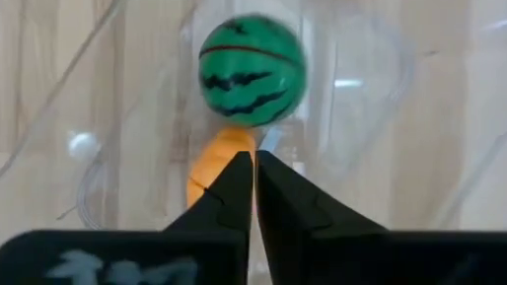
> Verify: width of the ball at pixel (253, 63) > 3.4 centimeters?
Yes
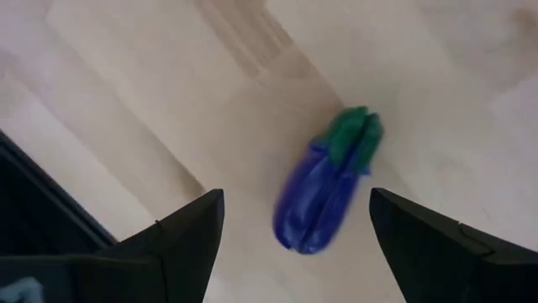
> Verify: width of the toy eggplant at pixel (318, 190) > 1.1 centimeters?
Yes
